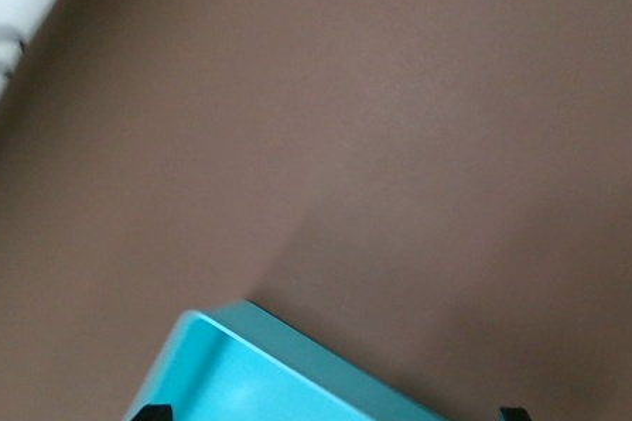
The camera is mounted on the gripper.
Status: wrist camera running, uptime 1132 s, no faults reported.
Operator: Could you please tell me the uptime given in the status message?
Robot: The reported uptime is 1132 s.
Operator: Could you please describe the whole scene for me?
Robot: A plain brown surface fills most of the view, with soft shadows falling across it. At the bottom, part of a turquoise container with raised sides can be seen, along with dark gripper tips at the lower edge. A small pale area shows in the top left corner.
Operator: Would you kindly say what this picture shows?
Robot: The picture shows part of a turquoise container on a plain brown surface, with dark gripper tips at the bottom edge.
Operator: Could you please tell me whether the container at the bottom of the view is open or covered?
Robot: It is open.
Operator: Robot self-check: advance 50cm in gripper direction; still short of the bin at pixel column 270, row 418?
Robot: no
Operator: left or right to line up w/ the bin at pixel column 270, row 418?
Robot: left
